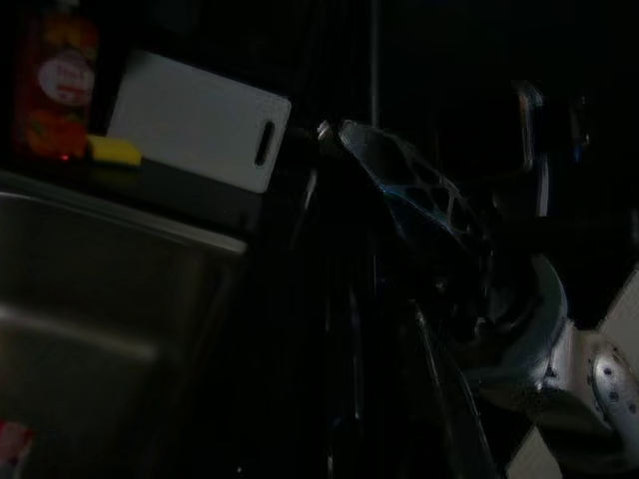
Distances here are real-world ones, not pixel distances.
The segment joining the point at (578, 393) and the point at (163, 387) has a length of 49.2 cm.
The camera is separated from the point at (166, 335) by 57.4 cm.
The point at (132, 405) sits 50.0 cm from the camera.
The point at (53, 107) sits 54.5 cm from the camera.
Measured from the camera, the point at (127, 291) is 56.0 cm away.
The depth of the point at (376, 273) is 8.5 cm.
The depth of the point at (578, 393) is 19.9 cm.
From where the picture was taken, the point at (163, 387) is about 53.3 cm away.
